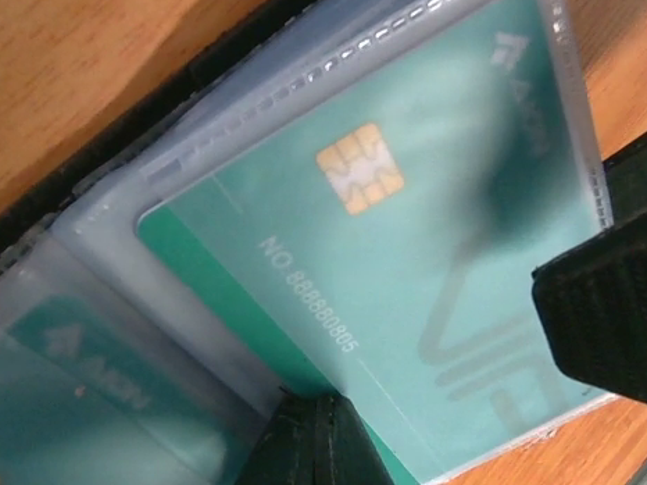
To center the teal card at (425, 280) on the tool axis, the gripper moves 2 centimetres right and 3 centimetres up.
